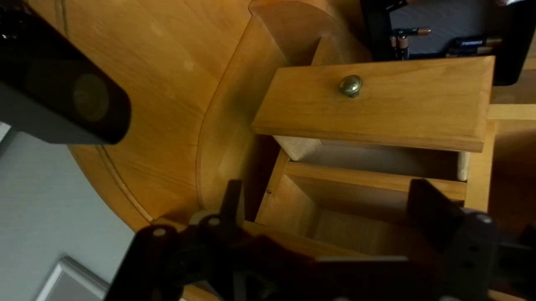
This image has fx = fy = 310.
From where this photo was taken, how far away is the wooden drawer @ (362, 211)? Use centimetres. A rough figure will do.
42
